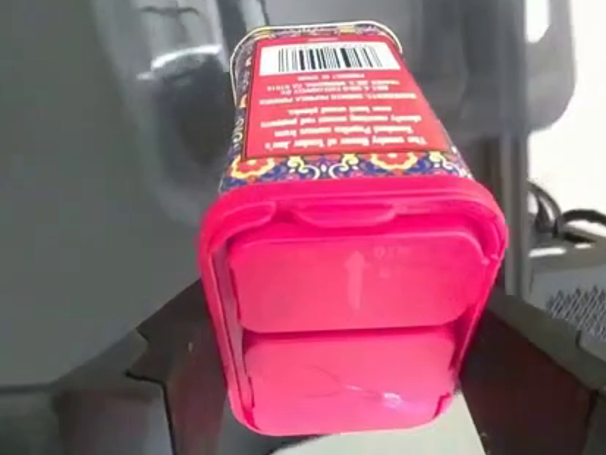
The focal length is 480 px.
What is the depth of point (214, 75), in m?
0.265
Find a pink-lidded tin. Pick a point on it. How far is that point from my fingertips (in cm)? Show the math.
Where the fingertips would meet: pixel (343, 290), depth: about 10.9 cm
Pink-lidded tin: pixel (341, 237), depth: about 7.0 cm
Ahead = object depth - fingertip depth = 7.0 - 10.9 = -3.9 cm
Right of the fingertips: about -0.4 cm
Down from the fingertips: about -1.4 cm
Total distance = sqrt(ahead^2 + right^2 + down^2) = sqrt((-3.9)^2 + (-0.4)^2 + (-1.4)^2) = 4.2 cm
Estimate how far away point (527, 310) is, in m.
0.086
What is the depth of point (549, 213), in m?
0.906
